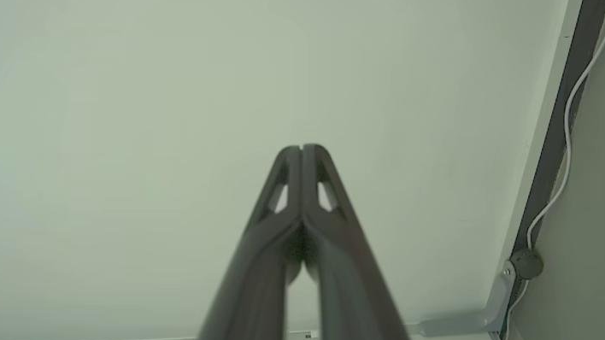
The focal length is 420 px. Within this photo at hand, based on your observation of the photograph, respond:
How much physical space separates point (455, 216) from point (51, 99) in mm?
717

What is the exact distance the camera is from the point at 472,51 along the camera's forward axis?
627mm

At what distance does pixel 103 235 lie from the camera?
2.515ft

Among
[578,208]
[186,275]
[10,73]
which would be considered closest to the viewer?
[10,73]

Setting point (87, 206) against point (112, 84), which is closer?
point (112, 84)

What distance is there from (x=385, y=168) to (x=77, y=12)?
0.534m

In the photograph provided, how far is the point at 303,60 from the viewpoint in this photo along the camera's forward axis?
614 millimetres

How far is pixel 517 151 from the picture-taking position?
73.5 centimetres

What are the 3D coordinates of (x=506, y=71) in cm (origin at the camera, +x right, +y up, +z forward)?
(31.6, 15.3, 64.9)

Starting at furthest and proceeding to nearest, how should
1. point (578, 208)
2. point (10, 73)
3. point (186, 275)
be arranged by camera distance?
point (186, 275) → point (578, 208) → point (10, 73)

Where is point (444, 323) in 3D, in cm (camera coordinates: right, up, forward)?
(30.0, -32.1, 93.6)

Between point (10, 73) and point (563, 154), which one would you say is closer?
point (10, 73)

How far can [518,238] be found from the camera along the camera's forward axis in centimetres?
83.8

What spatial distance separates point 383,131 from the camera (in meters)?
0.694

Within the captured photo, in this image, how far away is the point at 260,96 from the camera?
641 mm

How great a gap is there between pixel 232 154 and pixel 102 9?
290mm

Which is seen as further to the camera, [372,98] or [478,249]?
[478,249]

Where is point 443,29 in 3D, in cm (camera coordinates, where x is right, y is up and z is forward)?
(20.7, 20.5, 60.3)

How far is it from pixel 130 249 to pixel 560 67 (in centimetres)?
78.9

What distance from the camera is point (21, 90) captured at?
603mm

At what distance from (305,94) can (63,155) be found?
15.84 inches

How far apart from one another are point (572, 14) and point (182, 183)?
653 mm

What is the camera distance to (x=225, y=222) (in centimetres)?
77.3
